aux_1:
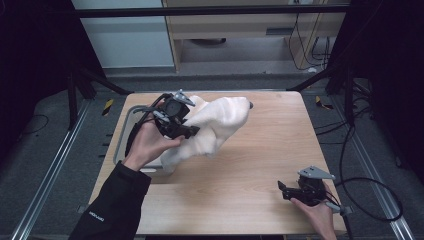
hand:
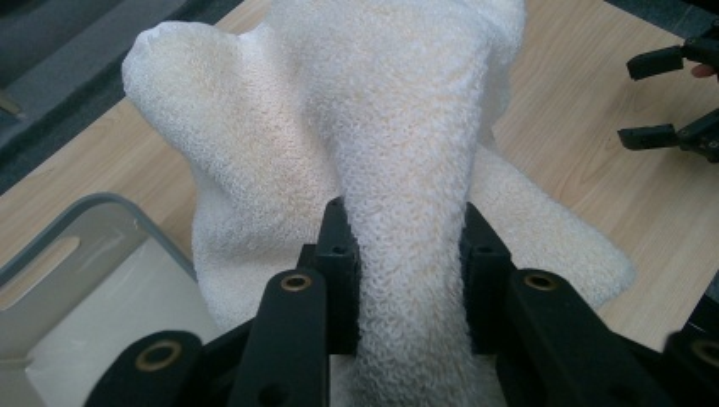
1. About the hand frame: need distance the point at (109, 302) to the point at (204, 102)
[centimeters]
33.5
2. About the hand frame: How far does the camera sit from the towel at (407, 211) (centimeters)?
8.4
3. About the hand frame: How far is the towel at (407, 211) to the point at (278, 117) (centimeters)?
6.1
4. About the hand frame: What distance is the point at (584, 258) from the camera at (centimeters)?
9.2
